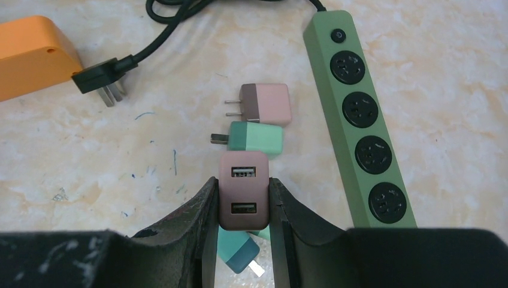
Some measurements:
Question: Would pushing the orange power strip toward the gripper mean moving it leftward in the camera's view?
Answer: No.

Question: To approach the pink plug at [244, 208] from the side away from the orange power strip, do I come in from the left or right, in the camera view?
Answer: Right.

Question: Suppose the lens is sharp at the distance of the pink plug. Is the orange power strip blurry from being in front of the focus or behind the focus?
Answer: Behind the focus.

